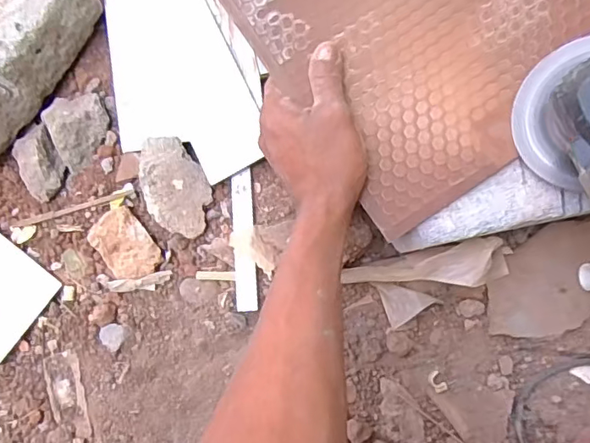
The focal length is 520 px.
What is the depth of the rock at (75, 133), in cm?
50.4
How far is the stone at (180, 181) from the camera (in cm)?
48.3
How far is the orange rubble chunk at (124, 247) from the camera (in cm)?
49.2
